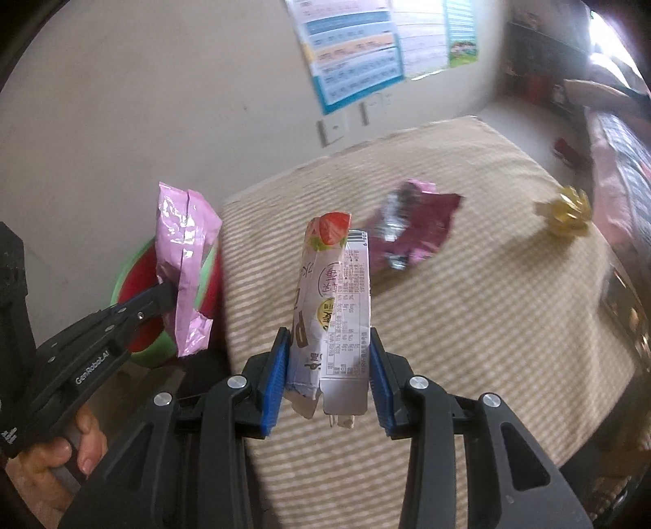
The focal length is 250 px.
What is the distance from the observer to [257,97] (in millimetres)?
454

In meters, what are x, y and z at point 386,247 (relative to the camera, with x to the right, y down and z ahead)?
(0.057, -0.026, 0.227)

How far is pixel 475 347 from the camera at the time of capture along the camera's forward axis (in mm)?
197

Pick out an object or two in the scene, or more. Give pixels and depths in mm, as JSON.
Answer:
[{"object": "dark pink wrapper", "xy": [411, 232], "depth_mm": 234}, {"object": "strawberry-printed carton", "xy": [330, 301], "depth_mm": 104}]

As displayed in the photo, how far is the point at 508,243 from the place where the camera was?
23.7 centimetres

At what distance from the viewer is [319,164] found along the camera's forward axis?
0.38 metres

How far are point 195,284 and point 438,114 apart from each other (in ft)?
4.09

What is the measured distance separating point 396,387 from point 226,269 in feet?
0.93

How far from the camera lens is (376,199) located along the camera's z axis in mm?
313

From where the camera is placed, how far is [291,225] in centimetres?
32.6

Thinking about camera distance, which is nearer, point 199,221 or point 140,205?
point 199,221

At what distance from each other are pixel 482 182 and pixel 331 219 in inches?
11.90

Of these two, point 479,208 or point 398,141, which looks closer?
point 479,208

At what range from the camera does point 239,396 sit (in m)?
0.07

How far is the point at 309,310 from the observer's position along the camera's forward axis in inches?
4.08

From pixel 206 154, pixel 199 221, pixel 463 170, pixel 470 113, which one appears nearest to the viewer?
pixel 199 221

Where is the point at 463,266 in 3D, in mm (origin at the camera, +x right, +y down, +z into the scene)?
(148, -9, 240)

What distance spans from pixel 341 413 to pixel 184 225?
0.16 m
